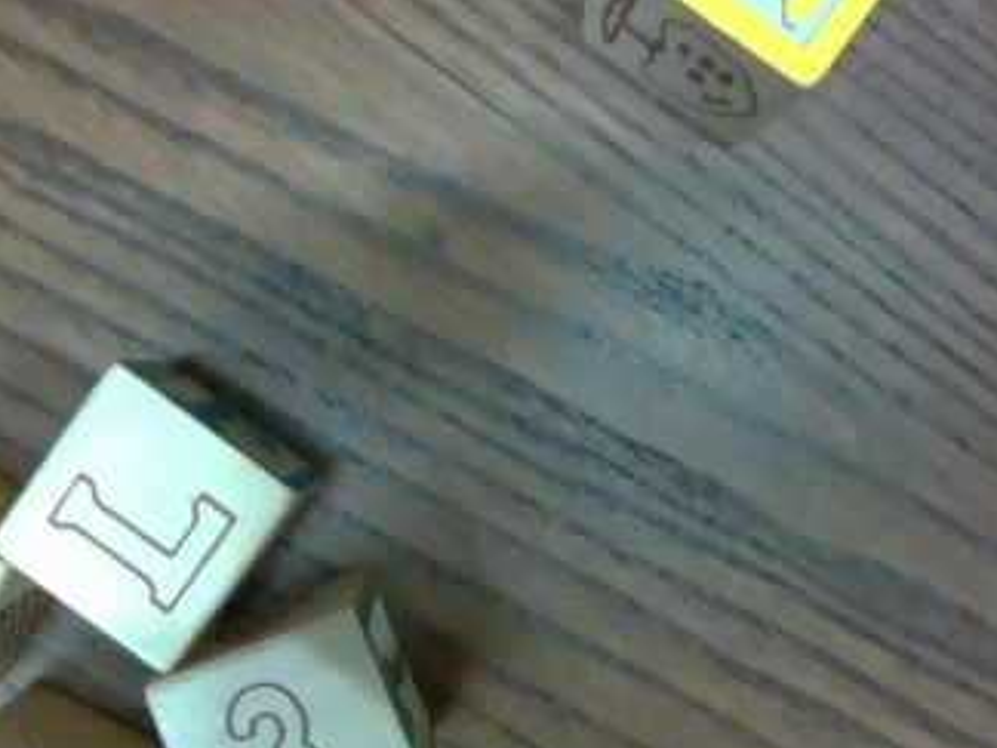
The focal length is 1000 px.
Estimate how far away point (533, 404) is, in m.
0.154
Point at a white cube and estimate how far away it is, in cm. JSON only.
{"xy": [164, 494], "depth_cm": 12.8}
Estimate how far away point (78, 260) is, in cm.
15.6
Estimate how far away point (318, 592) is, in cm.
15.0
